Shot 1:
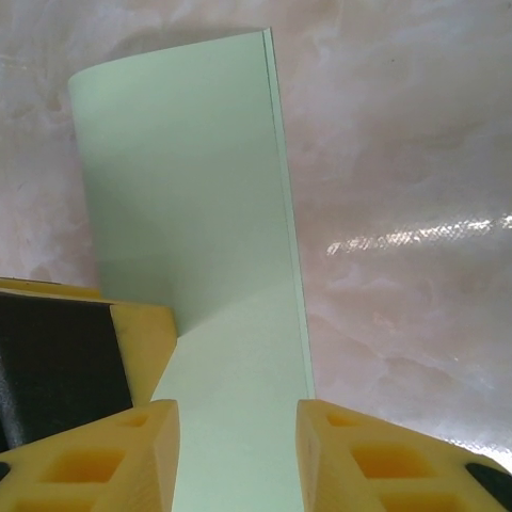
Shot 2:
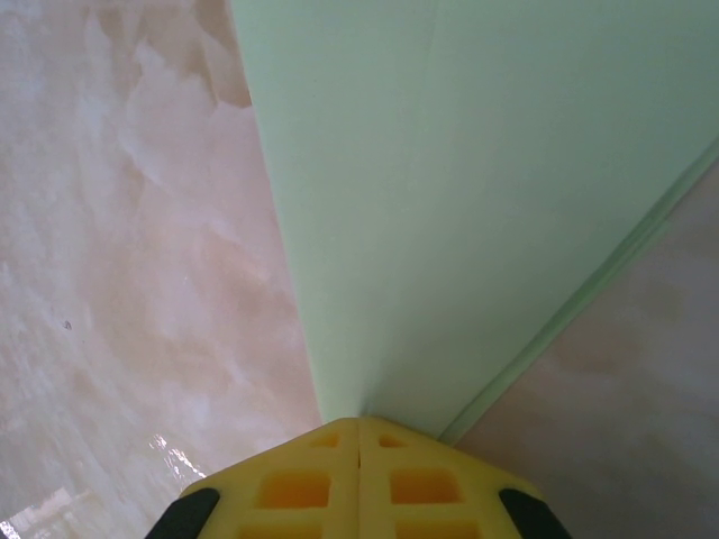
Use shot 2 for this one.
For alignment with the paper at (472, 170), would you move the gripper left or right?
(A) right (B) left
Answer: A
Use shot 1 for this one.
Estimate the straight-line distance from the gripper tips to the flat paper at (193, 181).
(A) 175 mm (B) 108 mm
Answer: B
